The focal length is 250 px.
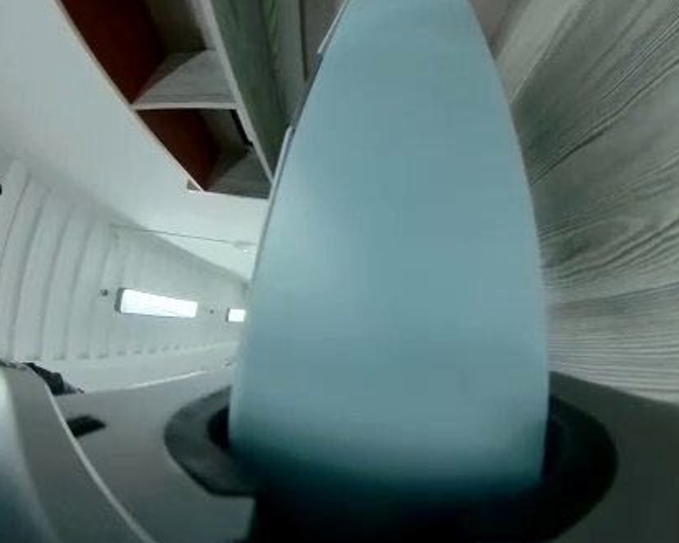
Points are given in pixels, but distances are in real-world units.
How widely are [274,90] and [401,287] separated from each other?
1.475 ft

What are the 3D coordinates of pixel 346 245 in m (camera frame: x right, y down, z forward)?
(0.002, -0.007, 0.068)

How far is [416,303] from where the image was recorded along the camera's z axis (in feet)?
0.20

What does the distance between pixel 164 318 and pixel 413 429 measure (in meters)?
3.08

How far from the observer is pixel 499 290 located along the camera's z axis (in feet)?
0.20

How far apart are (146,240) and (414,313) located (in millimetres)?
2620

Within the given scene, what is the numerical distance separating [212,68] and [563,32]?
45.1 cm

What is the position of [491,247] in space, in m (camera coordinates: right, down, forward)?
(0.043, -0.006, 0.063)

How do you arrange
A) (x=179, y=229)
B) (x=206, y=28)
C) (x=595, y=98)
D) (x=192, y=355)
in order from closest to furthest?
(x=595, y=98) < (x=206, y=28) < (x=179, y=229) < (x=192, y=355)

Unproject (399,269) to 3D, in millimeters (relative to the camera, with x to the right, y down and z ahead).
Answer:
(16, 0, 65)

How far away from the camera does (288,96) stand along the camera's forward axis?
0.39 m

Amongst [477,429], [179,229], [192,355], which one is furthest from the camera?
[192,355]

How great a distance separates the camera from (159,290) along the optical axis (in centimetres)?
237.7

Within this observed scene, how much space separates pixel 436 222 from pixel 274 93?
0.44m

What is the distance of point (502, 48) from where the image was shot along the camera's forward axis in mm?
208

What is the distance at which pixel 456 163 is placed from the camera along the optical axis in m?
0.07

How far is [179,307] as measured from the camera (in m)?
2.36

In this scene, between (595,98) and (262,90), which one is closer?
(595,98)

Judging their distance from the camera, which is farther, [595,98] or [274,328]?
[595,98]

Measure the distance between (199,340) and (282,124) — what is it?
3357 mm

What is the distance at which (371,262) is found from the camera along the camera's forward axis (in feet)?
0.22

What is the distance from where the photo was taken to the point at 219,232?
1480 millimetres

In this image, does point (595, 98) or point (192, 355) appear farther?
point (192, 355)
